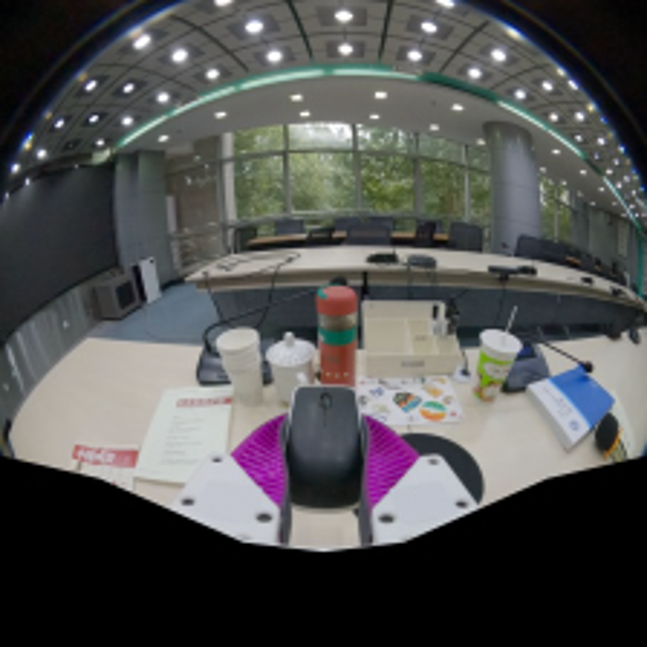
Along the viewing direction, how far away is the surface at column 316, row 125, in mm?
3948 millimeters
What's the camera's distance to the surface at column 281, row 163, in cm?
432.8 centimeters
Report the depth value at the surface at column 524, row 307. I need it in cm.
202.6 centimeters
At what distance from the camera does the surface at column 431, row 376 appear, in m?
0.531 meters
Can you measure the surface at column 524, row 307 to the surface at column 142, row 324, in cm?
465.7 centimeters
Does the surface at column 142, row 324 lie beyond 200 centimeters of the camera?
yes
